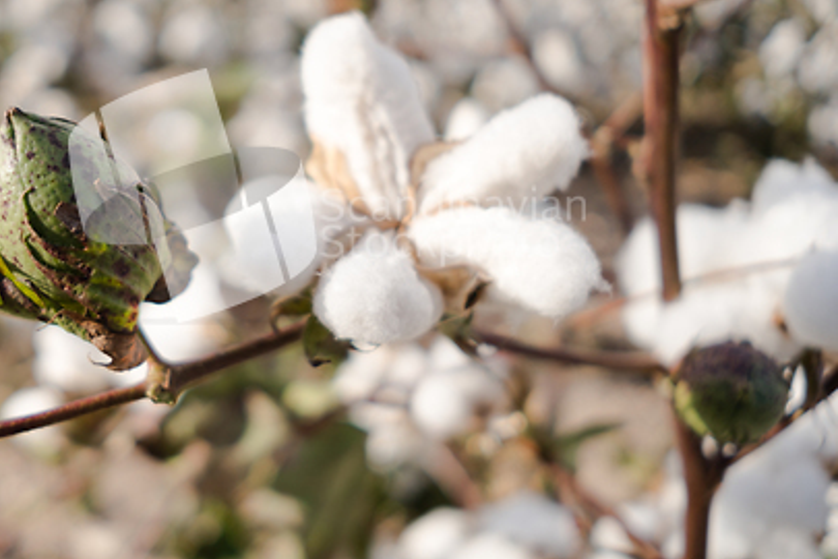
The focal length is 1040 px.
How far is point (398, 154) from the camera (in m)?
0.199
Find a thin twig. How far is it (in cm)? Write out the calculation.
Location: (574, 355)
Edges: (472, 338), (667, 371)
Size in pixels = sqrt((667 - 472)^2 + (371 - 338)^2) = 198 px
True size ≈ 4.3 cm
Depth = focal length * true size / size in pixels = 1040 * 4.3 / 198 = 22.6 cm
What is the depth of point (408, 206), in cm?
19.6
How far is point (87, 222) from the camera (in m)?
0.159
